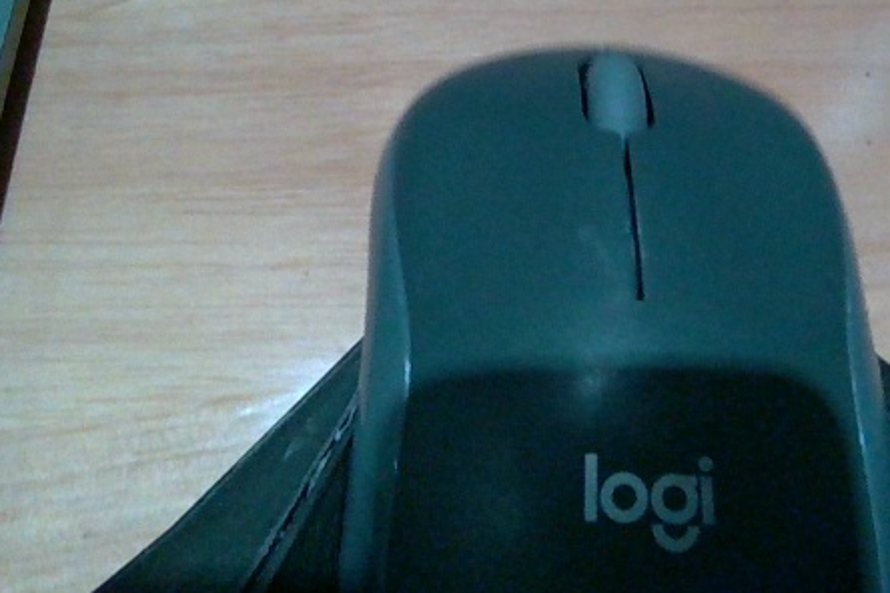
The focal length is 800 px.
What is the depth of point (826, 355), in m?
0.08
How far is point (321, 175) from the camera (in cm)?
14.4
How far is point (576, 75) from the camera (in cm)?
9.7
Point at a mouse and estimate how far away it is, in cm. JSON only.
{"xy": [624, 351], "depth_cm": 7.5}
